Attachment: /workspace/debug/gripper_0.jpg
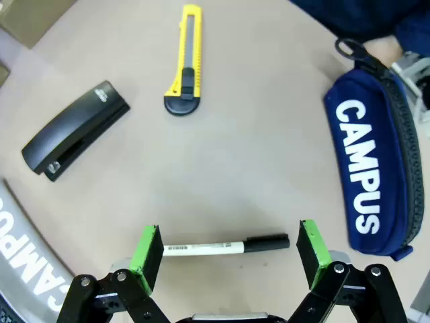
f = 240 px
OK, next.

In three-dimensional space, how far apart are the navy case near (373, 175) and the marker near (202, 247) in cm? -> 19.9 cm
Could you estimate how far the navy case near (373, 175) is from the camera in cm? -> 23.1 cm
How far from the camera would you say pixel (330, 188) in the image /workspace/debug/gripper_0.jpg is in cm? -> 26.3 cm
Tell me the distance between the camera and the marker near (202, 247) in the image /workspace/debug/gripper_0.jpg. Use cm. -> 23.4 cm
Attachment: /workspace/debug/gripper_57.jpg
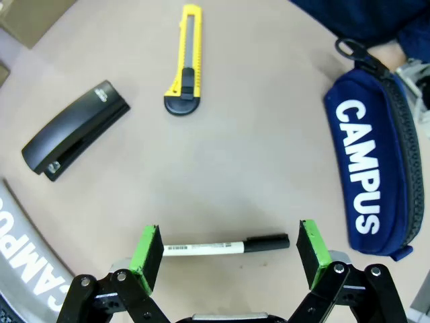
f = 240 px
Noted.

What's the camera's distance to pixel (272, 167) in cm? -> 25.7 cm
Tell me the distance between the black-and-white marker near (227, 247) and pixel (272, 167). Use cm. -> 9.5 cm
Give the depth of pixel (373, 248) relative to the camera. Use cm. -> 22.0 cm
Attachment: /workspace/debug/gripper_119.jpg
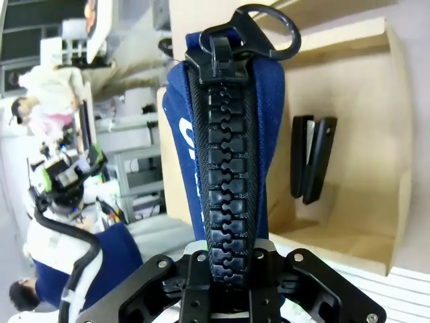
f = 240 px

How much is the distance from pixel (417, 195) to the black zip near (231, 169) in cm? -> 26.7 cm
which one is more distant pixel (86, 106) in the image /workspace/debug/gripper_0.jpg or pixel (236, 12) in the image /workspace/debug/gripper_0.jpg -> pixel (236, 12) in the image /workspace/debug/gripper_0.jpg
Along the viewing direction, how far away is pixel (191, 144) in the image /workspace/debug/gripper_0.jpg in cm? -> 25.1 cm
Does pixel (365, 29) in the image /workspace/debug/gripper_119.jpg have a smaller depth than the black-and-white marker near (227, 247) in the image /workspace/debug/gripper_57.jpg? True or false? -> true
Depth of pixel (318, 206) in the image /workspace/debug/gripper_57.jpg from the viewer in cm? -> 25.9 cm
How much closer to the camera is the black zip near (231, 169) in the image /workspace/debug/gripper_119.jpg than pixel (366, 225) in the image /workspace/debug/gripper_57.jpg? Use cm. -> 14.9 cm
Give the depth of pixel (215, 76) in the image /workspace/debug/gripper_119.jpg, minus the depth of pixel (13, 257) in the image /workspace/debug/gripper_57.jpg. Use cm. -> -12.2 cm
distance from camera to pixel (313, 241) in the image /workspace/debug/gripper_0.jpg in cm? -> 11.2 cm
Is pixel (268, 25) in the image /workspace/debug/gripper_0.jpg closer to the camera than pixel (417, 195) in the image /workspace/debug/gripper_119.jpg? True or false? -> false
